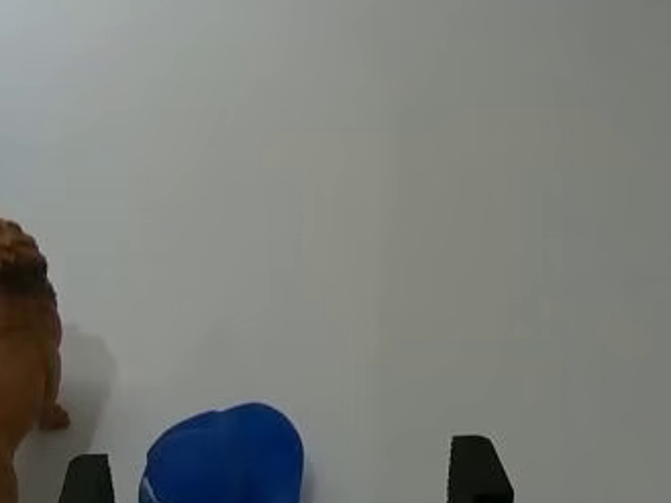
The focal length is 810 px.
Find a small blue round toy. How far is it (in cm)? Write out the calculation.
Position in the image: (223, 475)
Opposite edges: (139, 487), (300, 487)
Apparent size = 300 − 139 = 161 px
Actual size ≈ 4.6 cm
Depth = focal length × actual size / apparent size = 810 × 4.6 / 161 = 23.1 cm
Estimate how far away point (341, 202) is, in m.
0.323
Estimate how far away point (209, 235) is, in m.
0.312
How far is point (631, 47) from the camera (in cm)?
38.5
